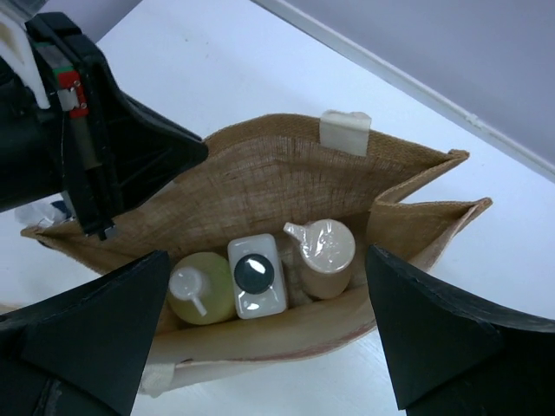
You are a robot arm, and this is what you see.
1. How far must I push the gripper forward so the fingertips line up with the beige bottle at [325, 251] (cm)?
7.8 centimeters.
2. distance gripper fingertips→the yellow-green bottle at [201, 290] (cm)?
17.8 centimeters.
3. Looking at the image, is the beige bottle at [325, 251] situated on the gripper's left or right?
Right.
